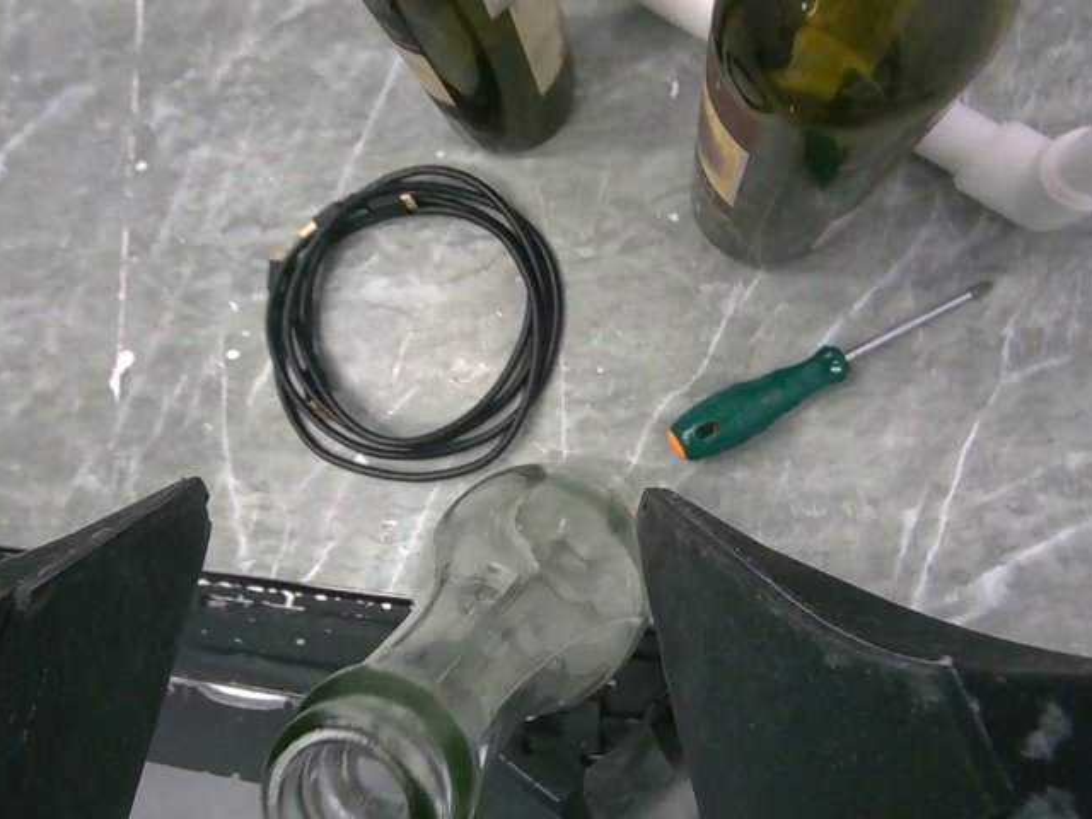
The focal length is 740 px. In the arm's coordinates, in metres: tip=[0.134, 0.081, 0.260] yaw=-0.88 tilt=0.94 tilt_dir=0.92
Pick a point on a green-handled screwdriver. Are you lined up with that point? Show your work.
Green-handled screwdriver: at (761, 401)
Going straight down, the gripper lands at: (584, 456)
Error right in the image ≈ 0.086 m
Error up in the image ≈ 0.027 m
Image right, in the arm's axes = (cos(yaw), sin(yaw)) = (cos(-0.88), sin(-0.88)) = (0.637, -0.771)
Image up, in the arm's axes = (-sin(yaw), cos(yaw)) = (0.771, 0.637)
Move = error right * image right + error up * image up = 0.086 * (0.637, -0.771) + 0.027 * (0.771, 0.637) = (0.076, -0.049) m
Goal = tip + move = (0.134, 0.081) + (0.076, -0.049) = (0.210, 0.032) m
Distance to move = sqrt(0.076^2 + (-0.049)^2) = 0.090 m
Lined up (within 0.02 m)? 0.090 >= 0.02, so no
